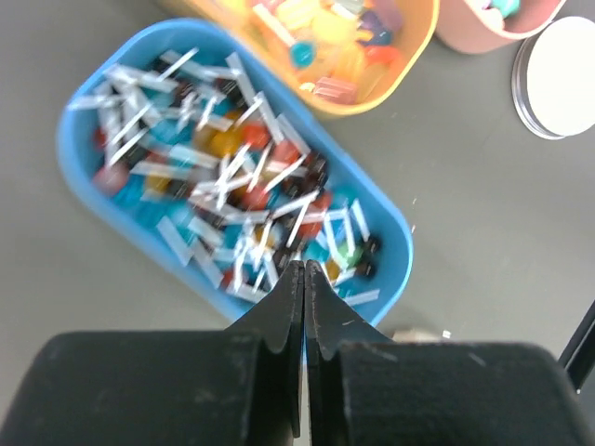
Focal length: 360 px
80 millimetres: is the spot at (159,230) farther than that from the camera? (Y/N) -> Y.
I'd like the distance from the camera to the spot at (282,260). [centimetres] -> 21.5 centimetres.
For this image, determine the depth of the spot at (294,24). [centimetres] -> 20.0 centimetres.
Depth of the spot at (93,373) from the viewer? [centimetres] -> 3.2 centimetres.
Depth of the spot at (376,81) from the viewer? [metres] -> 0.208 metres.
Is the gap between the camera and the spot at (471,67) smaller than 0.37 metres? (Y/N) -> Y.
